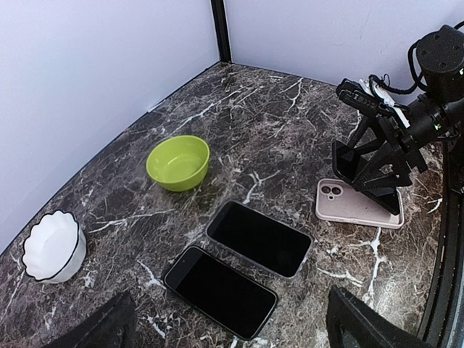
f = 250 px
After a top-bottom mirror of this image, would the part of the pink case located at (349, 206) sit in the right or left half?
Right.
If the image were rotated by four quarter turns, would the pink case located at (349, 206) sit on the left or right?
Right.
